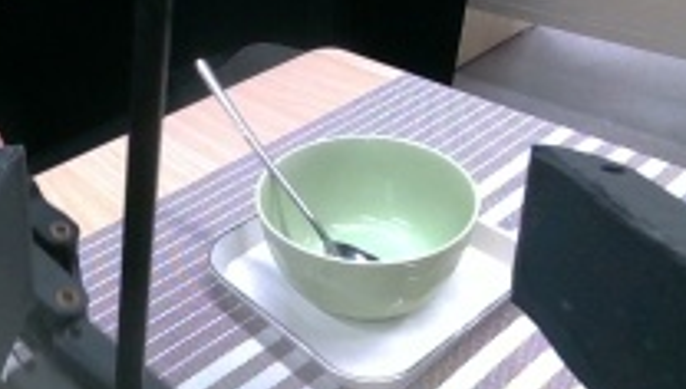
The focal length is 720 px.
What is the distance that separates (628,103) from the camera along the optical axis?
1909 mm

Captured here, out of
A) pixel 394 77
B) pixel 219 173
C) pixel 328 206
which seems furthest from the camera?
pixel 394 77

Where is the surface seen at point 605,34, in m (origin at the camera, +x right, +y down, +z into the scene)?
(0.569, -0.359, 1.696)

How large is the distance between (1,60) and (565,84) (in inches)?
58.21

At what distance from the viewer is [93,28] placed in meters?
1.105

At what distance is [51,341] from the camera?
149 mm

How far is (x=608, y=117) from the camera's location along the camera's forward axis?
186.2cm

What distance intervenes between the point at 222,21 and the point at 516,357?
1148 mm

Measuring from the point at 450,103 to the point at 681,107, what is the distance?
145.5cm

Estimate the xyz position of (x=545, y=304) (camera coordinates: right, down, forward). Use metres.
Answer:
(0.025, 0.014, 0.099)

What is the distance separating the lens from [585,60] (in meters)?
2.104

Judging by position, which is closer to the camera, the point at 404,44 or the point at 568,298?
the point at 568,298

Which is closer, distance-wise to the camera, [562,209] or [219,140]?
[562,209]

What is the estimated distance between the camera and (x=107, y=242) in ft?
1.567

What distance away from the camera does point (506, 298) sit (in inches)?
16.93

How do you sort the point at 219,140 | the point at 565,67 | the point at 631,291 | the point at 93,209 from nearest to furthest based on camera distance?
the point at 631,291 → the point at 93,209 → the point at 219,140 → the point at 565,67

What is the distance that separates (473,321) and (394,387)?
0.061 metres

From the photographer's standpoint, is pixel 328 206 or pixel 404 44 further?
pixel 404 44

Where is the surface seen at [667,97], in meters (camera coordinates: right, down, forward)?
(0.787, -0.247, 1.933)

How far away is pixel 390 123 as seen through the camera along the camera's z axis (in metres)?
0.605

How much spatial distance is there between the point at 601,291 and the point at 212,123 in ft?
1.784

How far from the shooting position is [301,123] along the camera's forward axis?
0.607 meters

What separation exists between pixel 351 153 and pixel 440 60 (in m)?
1.158
